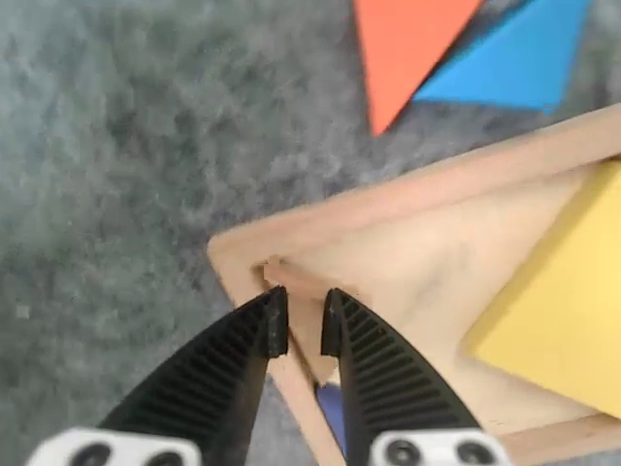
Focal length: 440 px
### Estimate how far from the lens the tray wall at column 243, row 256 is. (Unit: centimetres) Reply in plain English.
The range from the camera to the tray wall at column 243, row 256 is 12.5 centimetres.

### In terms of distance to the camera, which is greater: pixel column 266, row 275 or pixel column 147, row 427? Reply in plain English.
Of pixel column 266, row 275 and pixel column 147, row 427, the one farther from the camera is pixel column 266, row 275.

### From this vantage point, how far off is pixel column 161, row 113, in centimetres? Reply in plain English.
The camera is separated from pixel column 161, row 113 by 11.6 centimetres.

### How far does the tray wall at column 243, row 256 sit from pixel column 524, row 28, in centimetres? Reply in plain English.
The segment joining pixel column 524, row 28 and the tray wall at column 243, row 256 has a length of 9.0 centimetres.

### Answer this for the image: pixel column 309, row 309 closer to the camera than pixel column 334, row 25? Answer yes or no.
No.

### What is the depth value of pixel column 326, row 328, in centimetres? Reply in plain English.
Along the camera's viewing axis, pixel column 326, row 328 is 11.7 centimetres out.

